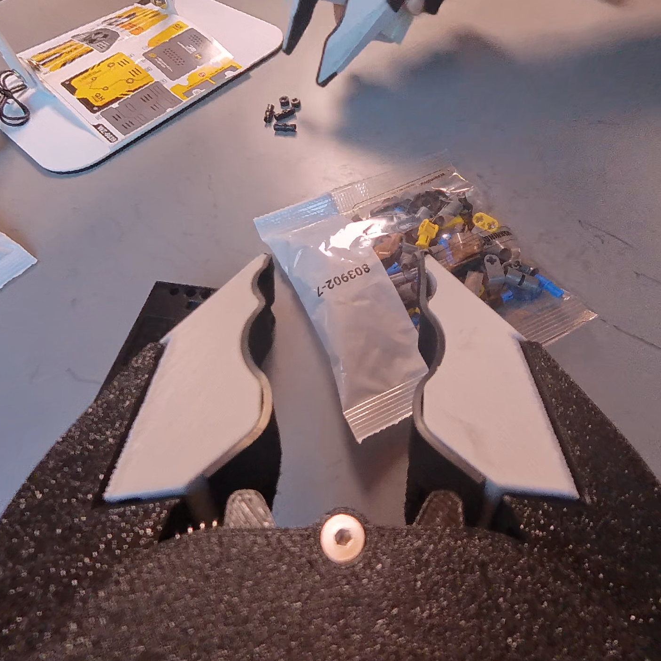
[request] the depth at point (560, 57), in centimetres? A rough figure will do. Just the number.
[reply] 27
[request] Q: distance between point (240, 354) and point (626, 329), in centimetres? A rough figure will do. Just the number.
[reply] 19
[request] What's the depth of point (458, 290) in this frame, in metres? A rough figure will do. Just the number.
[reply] 0.11
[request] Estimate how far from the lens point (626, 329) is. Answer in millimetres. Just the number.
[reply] 176
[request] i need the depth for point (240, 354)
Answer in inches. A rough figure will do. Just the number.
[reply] 4
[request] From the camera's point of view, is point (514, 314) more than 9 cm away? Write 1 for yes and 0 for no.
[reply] 1
